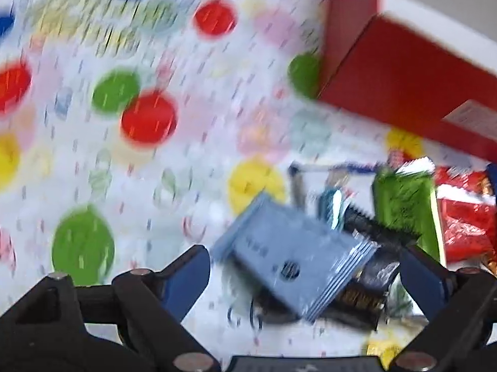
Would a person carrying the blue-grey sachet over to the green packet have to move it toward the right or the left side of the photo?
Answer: Right
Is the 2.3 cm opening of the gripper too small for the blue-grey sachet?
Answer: Yes
